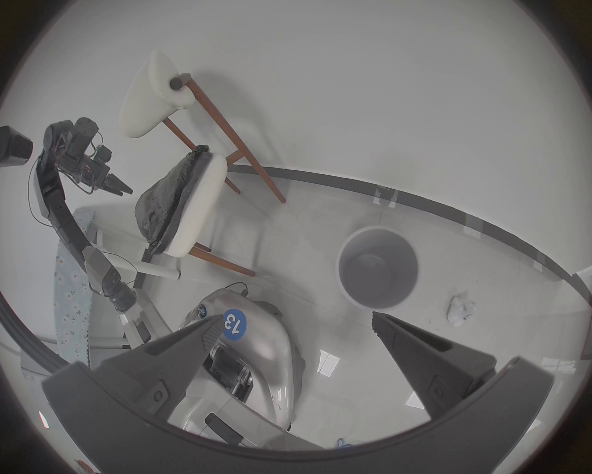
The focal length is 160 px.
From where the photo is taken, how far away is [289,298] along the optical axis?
61.0 centimetres

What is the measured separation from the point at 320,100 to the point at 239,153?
310 millimetres

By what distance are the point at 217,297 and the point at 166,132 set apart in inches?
34.34

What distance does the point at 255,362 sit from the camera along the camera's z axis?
0.347m

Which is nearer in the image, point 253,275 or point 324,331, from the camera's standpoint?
point 324,331

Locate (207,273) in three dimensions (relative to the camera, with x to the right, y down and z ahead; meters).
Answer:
(-0.455, 0.185, 0.752)

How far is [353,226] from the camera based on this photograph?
0.636m

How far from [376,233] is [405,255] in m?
0.111

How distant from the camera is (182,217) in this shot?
1.239 feet

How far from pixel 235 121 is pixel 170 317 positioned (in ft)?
3.638

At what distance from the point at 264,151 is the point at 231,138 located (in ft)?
1.146

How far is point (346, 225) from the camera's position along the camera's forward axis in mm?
643

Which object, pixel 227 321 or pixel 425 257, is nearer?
pixel 227 321

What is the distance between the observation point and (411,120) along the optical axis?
0.961 ft

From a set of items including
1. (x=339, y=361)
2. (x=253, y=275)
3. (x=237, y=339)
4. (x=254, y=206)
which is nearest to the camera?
(x=237, y=339)

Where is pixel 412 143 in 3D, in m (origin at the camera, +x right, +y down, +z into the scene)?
(0.334, -0.268, 0.350)

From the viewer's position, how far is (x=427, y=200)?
0.503 meters

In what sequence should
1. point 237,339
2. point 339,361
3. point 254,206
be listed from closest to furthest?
point 237,339 < point 339,361 < point 254,206

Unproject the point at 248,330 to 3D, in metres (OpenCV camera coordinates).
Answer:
(-0.128, 0.257, 0.396)

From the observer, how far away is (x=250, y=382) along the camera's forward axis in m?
0.367

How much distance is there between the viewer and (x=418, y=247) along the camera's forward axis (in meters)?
0.535

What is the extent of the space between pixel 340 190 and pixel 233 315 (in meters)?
0.656
